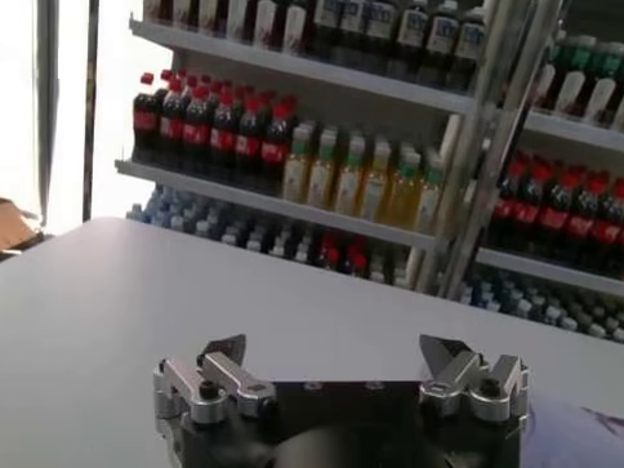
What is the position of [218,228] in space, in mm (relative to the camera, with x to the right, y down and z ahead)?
(-277, -15, 1259)

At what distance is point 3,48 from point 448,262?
196.7cm

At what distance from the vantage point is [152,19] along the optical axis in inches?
42.81

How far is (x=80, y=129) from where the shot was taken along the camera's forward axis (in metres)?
1.83

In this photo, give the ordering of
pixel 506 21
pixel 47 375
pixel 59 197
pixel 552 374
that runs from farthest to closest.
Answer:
pixel 59 197 > pixel 506 21 > pixel 552 374 > pixel 47 375

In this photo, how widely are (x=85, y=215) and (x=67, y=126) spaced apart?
3.146 feet

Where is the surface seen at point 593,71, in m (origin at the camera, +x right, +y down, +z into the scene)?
(0.683, -0.393, 1.032)

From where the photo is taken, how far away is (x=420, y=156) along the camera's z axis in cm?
117.0

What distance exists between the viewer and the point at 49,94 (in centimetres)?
178.6

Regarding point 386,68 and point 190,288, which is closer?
point 190,288

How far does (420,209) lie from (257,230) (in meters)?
0.50

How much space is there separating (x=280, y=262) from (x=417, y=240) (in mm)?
597

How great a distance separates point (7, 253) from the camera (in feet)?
5.96

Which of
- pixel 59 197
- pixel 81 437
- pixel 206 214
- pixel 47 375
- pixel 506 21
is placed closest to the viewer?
pixel 81 437

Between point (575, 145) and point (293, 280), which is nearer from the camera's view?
point (293, 280)

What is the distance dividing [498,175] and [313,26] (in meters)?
0.57

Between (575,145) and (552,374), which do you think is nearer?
(552,374)

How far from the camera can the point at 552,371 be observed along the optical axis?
50.3 centimetres

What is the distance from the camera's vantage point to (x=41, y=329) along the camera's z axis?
387mm

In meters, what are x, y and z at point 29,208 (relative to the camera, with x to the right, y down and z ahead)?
(-1.347, -0.122, 2.003)

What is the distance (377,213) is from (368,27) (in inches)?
18.17

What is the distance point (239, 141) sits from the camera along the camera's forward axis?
3.671 ft

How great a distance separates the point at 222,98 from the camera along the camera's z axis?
1121 millimetres
